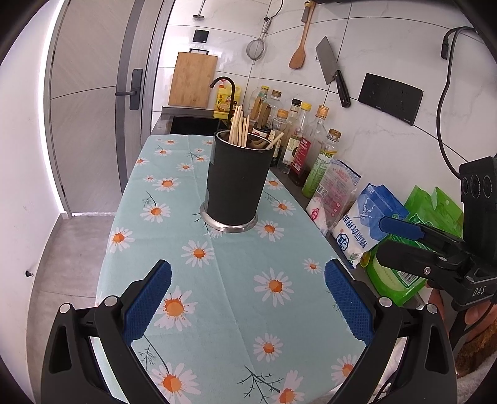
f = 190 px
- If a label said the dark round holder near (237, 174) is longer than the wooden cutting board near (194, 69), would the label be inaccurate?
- yes
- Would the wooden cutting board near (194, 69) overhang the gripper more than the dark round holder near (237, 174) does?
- yes
